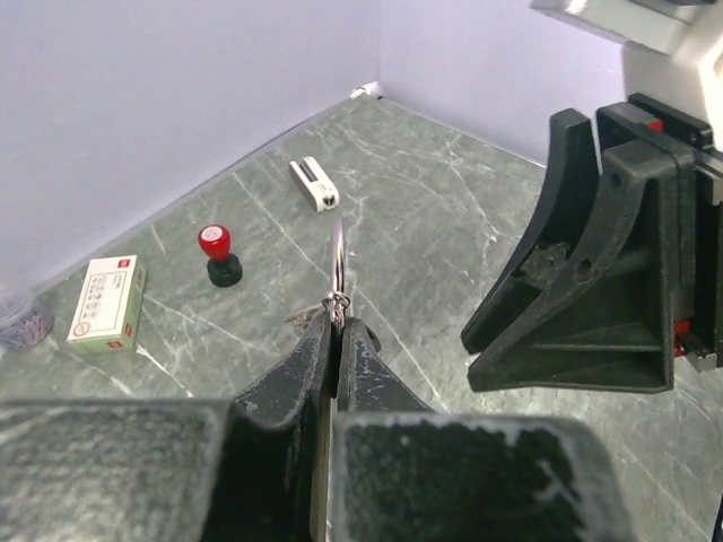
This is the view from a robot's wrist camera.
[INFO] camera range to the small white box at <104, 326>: 466 mm
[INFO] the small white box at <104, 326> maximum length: 112 mm
